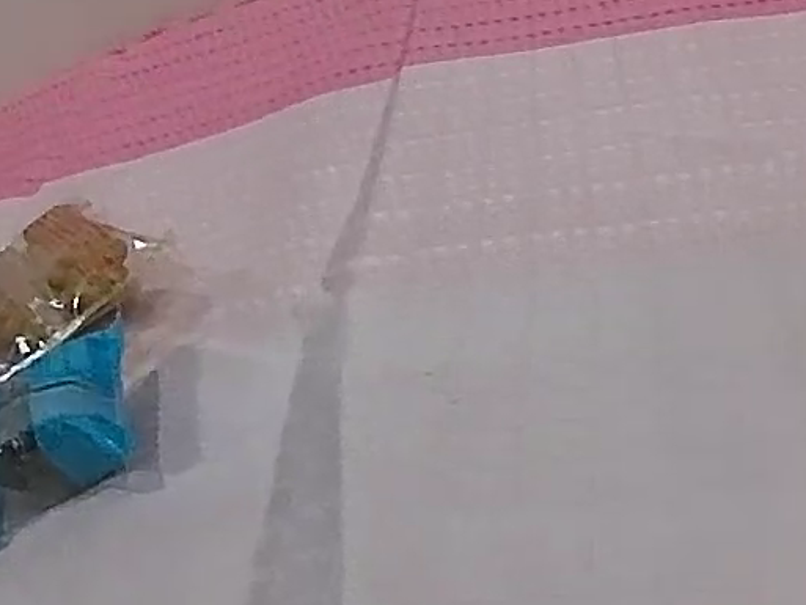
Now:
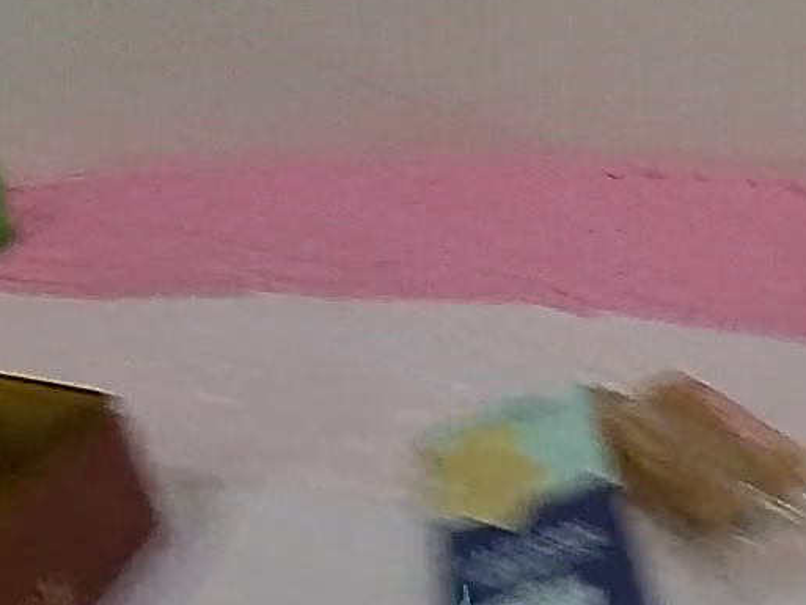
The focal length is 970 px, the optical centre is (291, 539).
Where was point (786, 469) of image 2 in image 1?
[98, 257]
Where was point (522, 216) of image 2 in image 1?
[24, 124]
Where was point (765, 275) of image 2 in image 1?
[228, 78]
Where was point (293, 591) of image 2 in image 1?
out of view
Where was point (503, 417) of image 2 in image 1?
out of view
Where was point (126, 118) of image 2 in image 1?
out of view
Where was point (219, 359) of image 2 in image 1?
out of view
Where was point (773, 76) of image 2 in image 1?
out of view
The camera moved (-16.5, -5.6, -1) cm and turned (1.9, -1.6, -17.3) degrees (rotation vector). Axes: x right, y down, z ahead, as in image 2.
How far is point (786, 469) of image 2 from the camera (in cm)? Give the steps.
In image 1: (98, 257)
Lens distortion: too large to triangulate
Depth ≈ 25.6 cm
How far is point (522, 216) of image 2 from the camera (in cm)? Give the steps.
In image 1: (24, 124)
Lens distortion: too large to triangulate
Depth ≈ 43.9 cm
